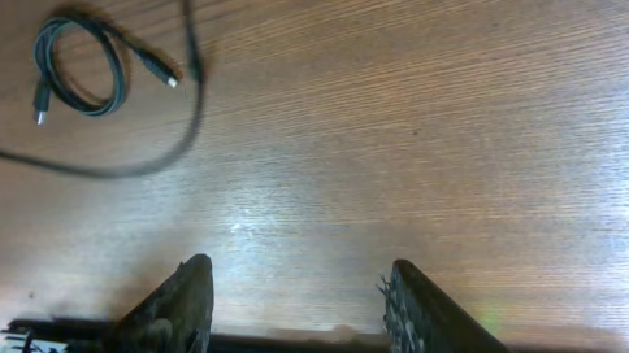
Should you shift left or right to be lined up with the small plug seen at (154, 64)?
Left
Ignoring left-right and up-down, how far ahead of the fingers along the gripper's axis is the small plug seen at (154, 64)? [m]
0.237m
